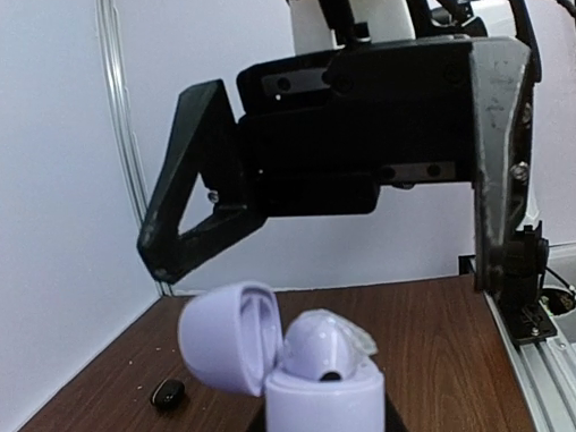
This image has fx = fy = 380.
the surface at (404, 74) distance from viewpoint (centimeters): 11.9
the surface at (432, 67) distance from viewpoint (centimeters): 11.4
the surface at (174, 35) distance from viewpoint (centimeters): 76.3
the surface at (458, 91) distance from viewpoint (centimeters): 11.5
